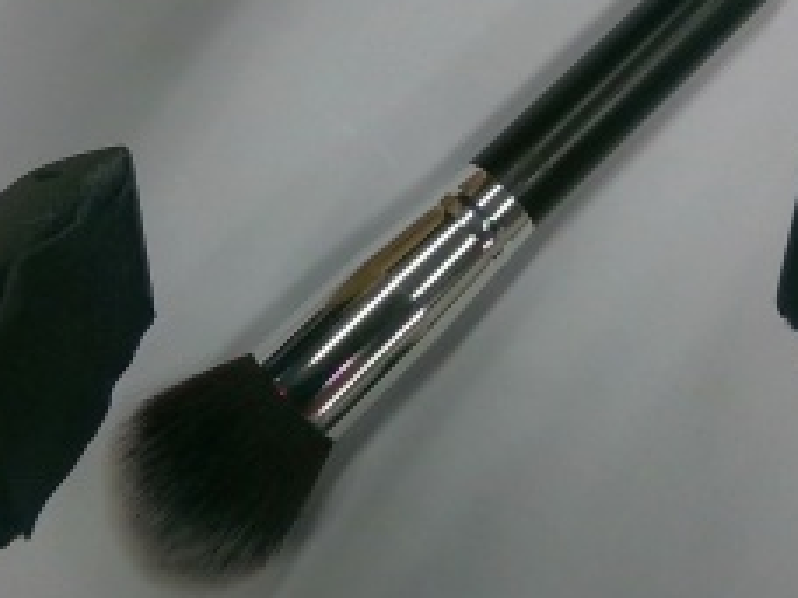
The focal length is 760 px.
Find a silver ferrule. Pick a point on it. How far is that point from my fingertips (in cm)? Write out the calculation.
Where the fingertips would meet: at (481, 227), depth ≈ 11.2 cm
Silver ferrule: at (369, 326), depth ≈ 12.7 cm
Forward = object depth − fingertip depth = 12.7 − 11.2 = 1.5 cm
Right of the fingertips ≈ -1.7 cm
Down from the fingertips ≈ 1.7 cm
Distance = √(forward² + right² + down²) = √(1.5² + (-1.7)² + 1.7²) = 2.8 cm
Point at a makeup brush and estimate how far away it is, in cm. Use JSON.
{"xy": [229, 438], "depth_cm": 11.9}
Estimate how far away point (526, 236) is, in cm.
13.6
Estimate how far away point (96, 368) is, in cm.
8.3
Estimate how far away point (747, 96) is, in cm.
15.3
